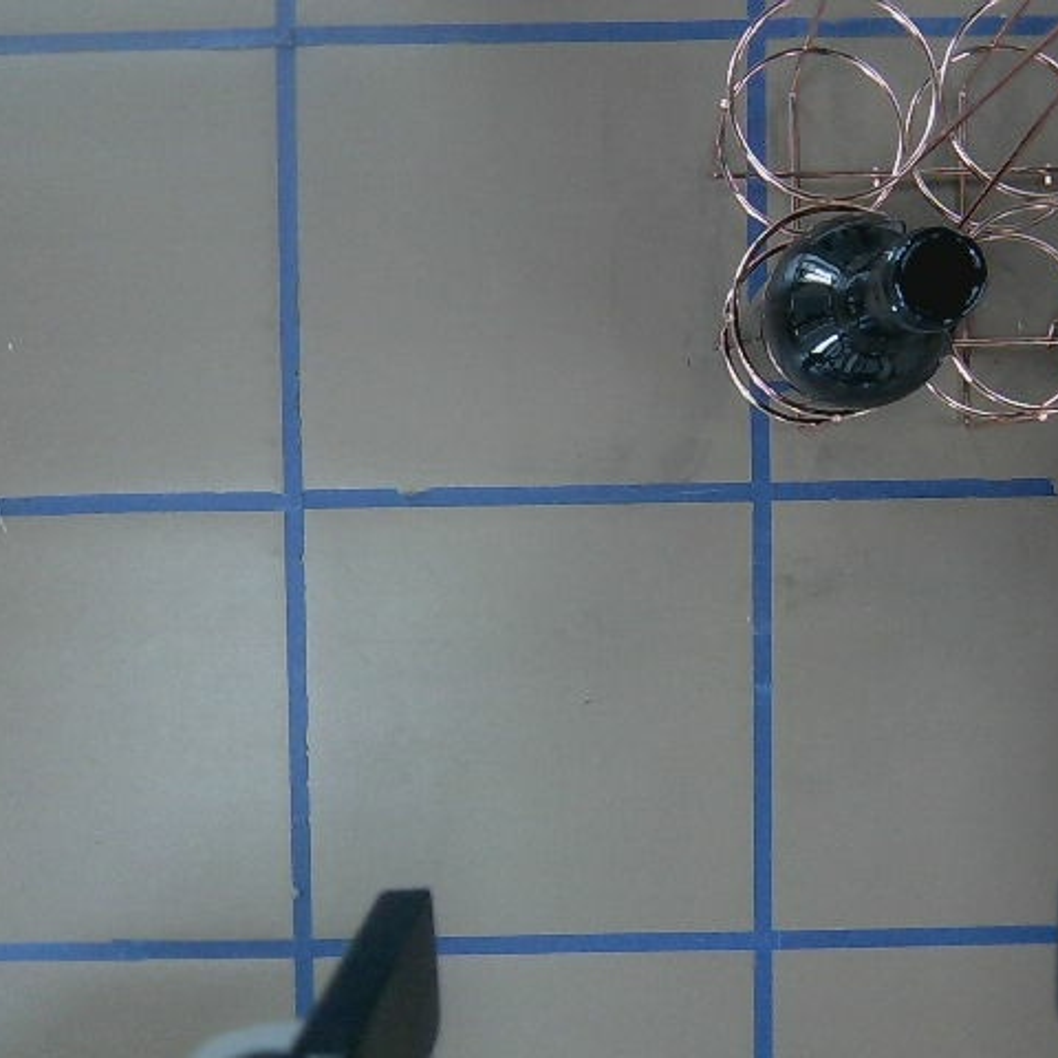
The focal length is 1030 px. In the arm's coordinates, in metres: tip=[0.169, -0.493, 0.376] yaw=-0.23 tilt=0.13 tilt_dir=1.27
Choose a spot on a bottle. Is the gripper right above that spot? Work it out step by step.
Bottle: pixel (887, 276)
Where the gripper would land: (683, 655)
Error right in the picture ≈ 0.054 m
Error up in the picture ≈ 0.129 m
Picture right, in the arm's axes = (cos(yaw), sin(yaw)) = (cos(-0.23), sin(-0.23)) = (0.974, -0.228)
Picture up, in the arm's axes = (-sin(yaw), cos(yaw)) = (0.228, 0.974)
Move = error right × picture right + error up × picture up = 0.054 × (0.974, -0.228) + 0.129 × (0.228, 0.974) = (0.082, 0.113) m
New position = tip + move = (0.169, -0.493) + (0.082, 0.113) = (0.251, -0.380) m
Distance to move = √(0.082² + 0.113²) = 0.140 m
Lined up (within 0.02 m)? 0.140 ≥ 0.02, so no
